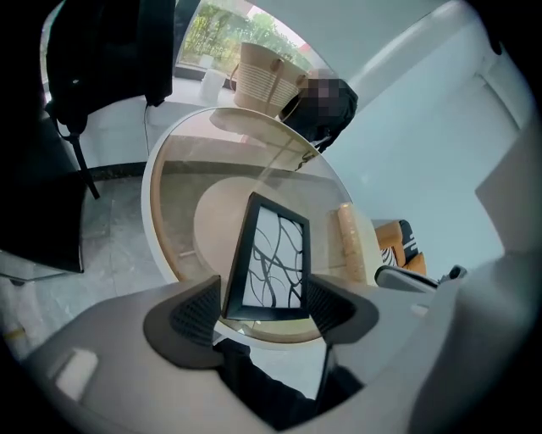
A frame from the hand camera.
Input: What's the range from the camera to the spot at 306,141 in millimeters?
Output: 470
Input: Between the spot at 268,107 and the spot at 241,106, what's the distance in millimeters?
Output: 116
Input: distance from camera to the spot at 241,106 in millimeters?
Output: 433
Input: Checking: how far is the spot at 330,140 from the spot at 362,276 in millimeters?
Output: 728
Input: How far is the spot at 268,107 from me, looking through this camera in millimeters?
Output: 455
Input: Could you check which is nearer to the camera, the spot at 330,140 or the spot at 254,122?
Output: spot at 254,122
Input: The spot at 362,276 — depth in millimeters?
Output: 216
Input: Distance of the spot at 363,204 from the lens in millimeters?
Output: 1497
